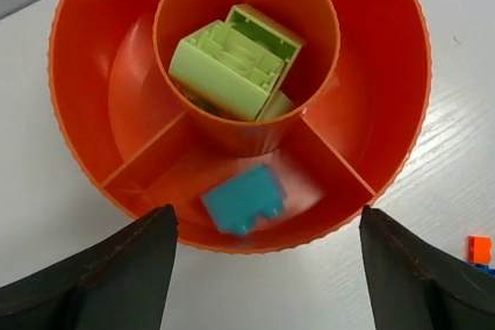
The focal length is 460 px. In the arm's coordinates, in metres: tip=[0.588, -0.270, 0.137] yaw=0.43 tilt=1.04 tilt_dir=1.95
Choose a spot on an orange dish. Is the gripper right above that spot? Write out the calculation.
Orange dish: pixel (84, 33)
Spot straight below the gripper: (260, 224)
Error right in the picture ≈ -0.074 m
Error up in the picture ≈ 0.078 m
Picture right, in the arm's axes = (cos(yaw), sin(yaw)) = (cos(0.43), sin(0.43)) = (0.909, 0.417)
Picture up, in the arm's axes = (-sin(yaw), cos(yaw)) = (-0.417, 0.909)
Move = error right · picture right + error up · picture up = -0.074 · (0.909, 0.417) + 0.078 · (-0.417, 0.909) = (-0.100, 0.040) m
Goal = tip + move = (0.588, -0.270) + (-0.100, 0.040) = (0.488, -0.230) m
Length of the move = √((-0.100)² + 0.040²) = 0.108 m
Lined up (within 0.02 m)? 0.108 ≥ 0.02, so no
